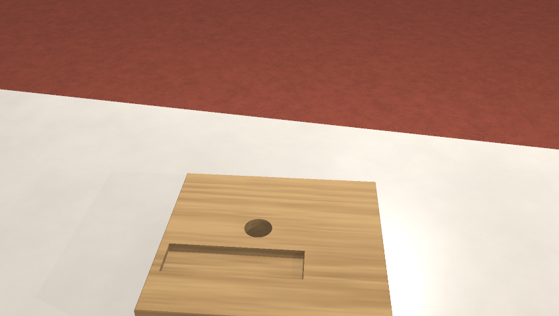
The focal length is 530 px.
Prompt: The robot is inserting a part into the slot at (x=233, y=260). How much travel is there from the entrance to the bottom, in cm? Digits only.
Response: 0.3

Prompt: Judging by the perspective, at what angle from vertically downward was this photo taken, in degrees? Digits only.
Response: 57

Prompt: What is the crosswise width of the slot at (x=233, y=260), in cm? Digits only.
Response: 2.2

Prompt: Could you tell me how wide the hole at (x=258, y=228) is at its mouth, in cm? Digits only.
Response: 1.6

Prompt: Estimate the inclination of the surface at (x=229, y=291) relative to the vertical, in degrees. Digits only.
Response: 90

